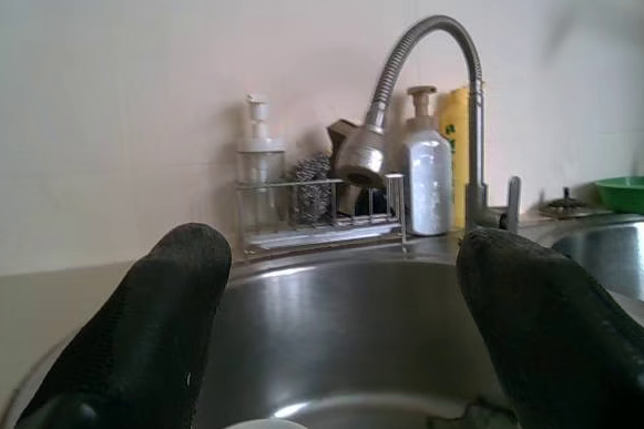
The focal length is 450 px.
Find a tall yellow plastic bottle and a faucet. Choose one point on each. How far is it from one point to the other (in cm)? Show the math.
Tall yellow plastic bottle: pixel (455, 106), depth ≈ 58.3 cm
Faucet: pixel (361, 156), depth ≈ 33.3 cm
Difference in the image plane ≈ 16.9 cm
Depth difference = 58.3 − 33.3 = 25.0 cm
Total distance = √(difference in the image plane² + depth difference²) = √(16.9² + 25.0²) = 30.2 cm
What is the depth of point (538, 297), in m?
0.07
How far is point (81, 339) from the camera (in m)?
0.06
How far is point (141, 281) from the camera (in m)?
0.07
